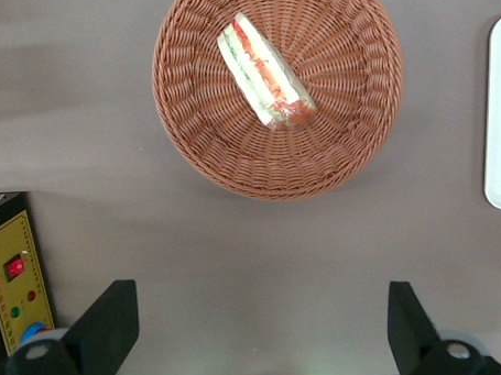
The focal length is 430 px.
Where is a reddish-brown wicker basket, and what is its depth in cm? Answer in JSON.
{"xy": [320, 15], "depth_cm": 51.7}
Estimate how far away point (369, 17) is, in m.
0.48
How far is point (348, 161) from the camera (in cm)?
53.3
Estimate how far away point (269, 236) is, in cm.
61.2
